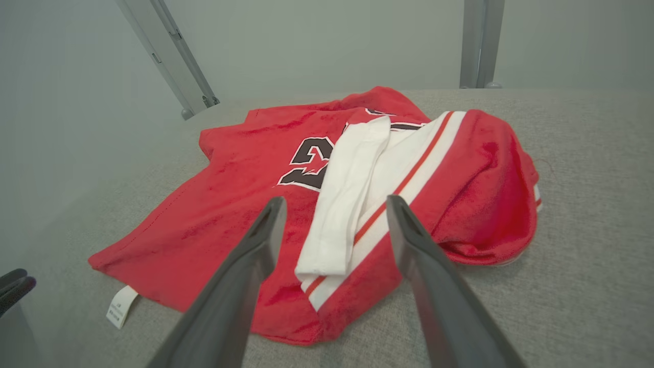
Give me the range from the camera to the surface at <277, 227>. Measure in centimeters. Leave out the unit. 9.4
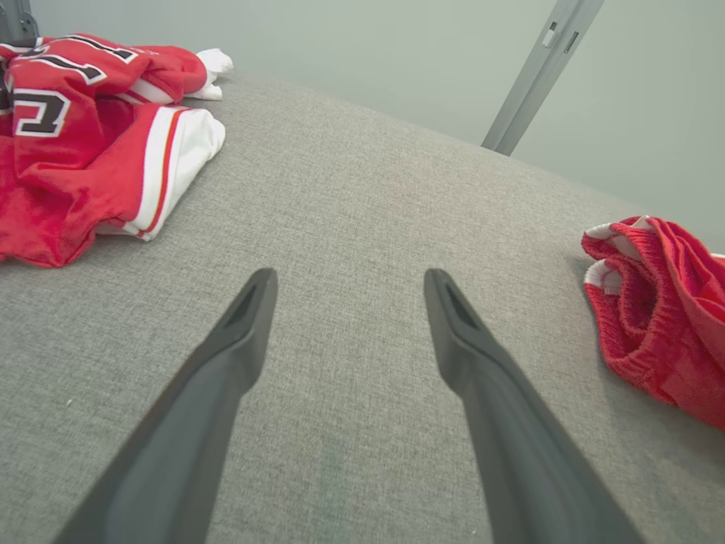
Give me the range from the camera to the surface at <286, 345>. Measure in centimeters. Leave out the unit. 17.3
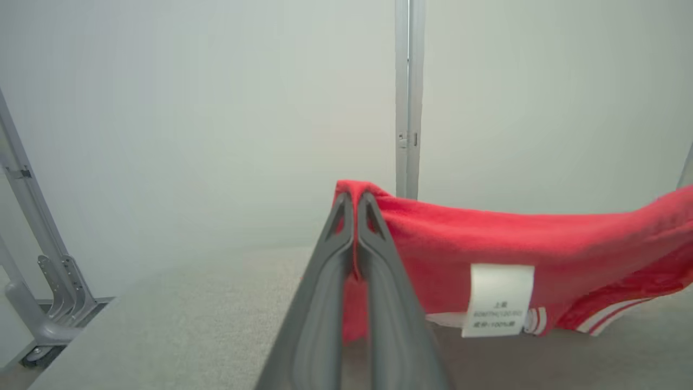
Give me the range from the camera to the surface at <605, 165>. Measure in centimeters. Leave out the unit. 80.6
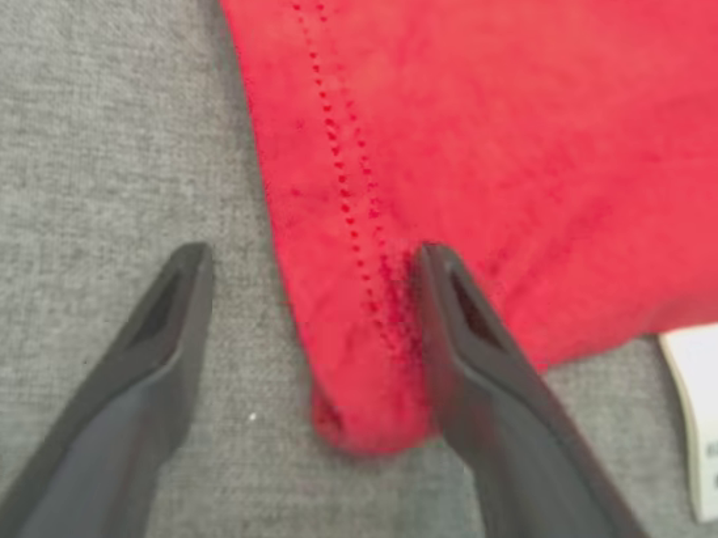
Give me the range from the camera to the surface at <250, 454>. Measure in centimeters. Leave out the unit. 9.2
